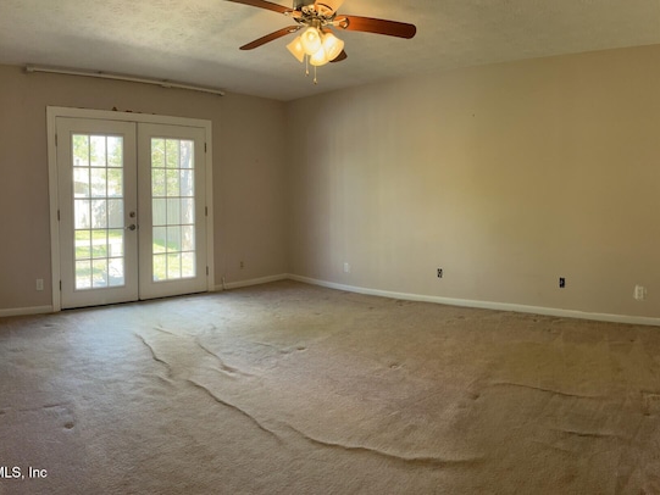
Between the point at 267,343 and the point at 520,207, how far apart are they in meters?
3.06

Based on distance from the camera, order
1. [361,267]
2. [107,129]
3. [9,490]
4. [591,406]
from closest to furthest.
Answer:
[9,490], [591,406], [107,129], [361,267]

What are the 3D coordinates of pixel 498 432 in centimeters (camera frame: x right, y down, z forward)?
(91, 100, 266)

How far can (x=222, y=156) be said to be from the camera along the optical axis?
648 centimetres

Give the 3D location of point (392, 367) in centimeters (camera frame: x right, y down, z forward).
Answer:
(46, 90, 365)

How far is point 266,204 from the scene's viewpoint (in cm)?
706

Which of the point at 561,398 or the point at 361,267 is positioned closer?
the point at 561,398

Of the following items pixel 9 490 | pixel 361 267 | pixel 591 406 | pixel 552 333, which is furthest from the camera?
pixel 361 267

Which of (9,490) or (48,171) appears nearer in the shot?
(9,490)

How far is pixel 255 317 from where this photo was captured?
5059mm

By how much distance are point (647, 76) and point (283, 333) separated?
4187 millimetres

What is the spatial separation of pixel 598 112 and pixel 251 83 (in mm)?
3850

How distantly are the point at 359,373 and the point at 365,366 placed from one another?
0.53ft

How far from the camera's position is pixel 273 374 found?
3454 millimetres

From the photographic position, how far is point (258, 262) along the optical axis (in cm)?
700

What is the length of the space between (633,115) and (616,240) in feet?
3.97

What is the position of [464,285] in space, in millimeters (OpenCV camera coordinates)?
(1541, 443, 5634)

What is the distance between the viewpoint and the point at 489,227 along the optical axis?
17.8ft

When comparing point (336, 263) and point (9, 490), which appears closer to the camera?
point (9, 490)

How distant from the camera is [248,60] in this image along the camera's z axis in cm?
496

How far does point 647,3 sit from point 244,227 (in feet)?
16.3

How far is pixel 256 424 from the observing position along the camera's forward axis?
8.89 ft

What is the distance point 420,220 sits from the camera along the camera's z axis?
19.2 feet
